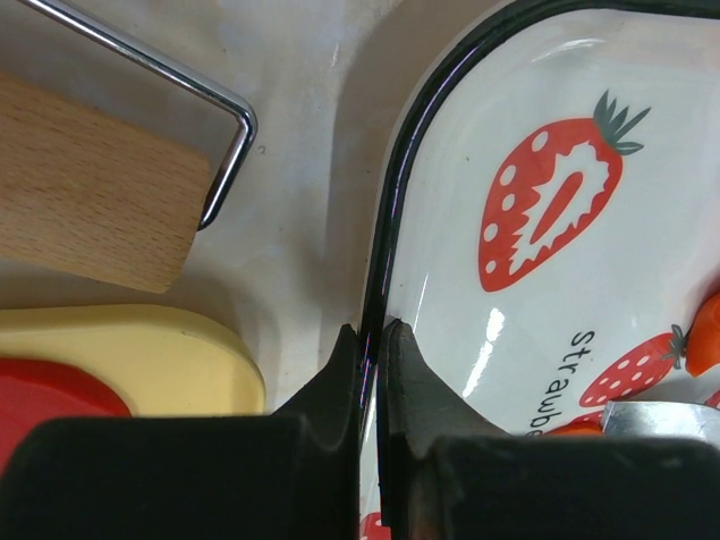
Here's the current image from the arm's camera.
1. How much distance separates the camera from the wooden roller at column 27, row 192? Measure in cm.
The wooden roller at column 27, row 192 sits about 8.0 cm away.
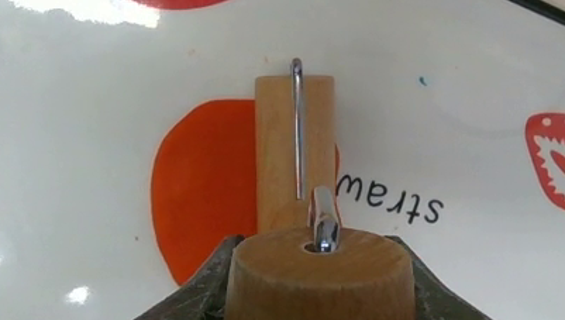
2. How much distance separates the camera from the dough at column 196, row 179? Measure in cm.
The dough at column 196, row 179 sits about 24.9 cm away.
